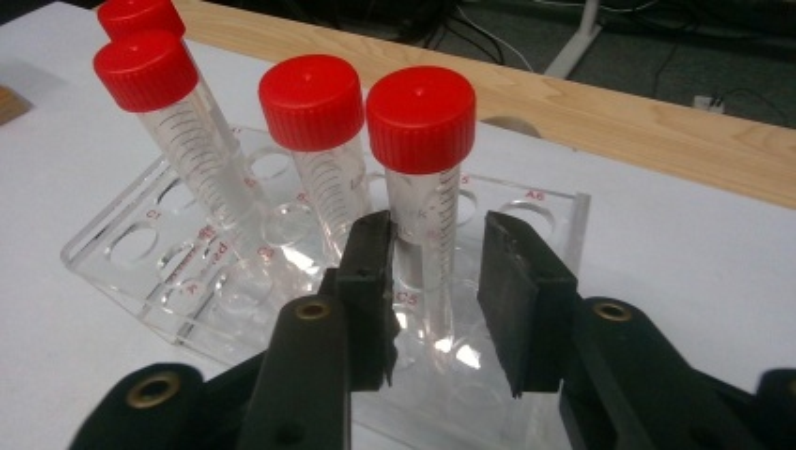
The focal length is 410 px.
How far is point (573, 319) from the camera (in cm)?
7.1
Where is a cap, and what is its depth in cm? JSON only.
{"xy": [310, 90], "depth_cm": 7.9}
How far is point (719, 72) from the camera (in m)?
1.257
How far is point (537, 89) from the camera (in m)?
0.313
